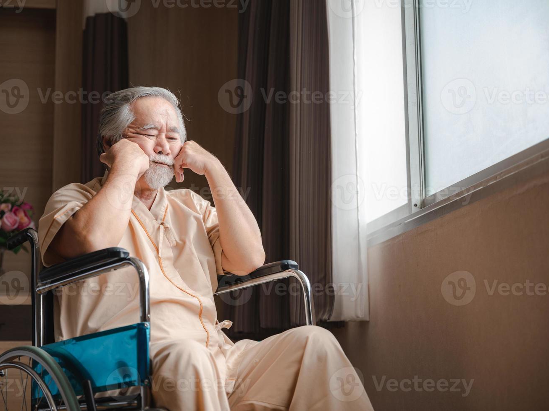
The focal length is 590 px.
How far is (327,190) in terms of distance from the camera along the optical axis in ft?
7.55

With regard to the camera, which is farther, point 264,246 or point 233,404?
point 264,246

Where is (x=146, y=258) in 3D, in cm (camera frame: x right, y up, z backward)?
(-33, -14, -152)

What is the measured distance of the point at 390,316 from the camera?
2.03 m

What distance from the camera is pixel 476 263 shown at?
1486mm

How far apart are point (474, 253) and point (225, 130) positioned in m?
2.27

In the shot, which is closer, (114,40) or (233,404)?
(233,404)

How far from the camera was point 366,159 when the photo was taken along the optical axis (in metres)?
2.36

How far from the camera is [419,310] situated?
1813 mm

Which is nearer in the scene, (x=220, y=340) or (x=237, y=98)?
(x=220, y=340)

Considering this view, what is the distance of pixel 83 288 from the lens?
1418mm

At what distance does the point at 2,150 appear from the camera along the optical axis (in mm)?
3388

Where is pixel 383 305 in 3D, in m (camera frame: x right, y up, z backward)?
(0.39, -0.36, -2.09)

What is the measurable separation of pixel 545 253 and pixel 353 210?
1.06m

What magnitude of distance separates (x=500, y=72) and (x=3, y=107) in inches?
113

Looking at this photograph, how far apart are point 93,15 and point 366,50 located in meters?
1.61

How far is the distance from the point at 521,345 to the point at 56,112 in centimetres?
283

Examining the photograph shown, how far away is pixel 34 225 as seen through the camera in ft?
10.3

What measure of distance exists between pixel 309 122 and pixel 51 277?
4.60 feet

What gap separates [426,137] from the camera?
2050 millimetres

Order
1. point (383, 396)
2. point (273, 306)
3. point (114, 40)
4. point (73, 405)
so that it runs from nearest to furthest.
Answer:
point (73, 405) < point (383, 396) < point (273, 306) < point (114, 40)

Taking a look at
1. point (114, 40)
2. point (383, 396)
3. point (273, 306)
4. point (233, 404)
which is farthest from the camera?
point (114, 40)

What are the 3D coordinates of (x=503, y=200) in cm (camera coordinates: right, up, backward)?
(53, 1, -137)
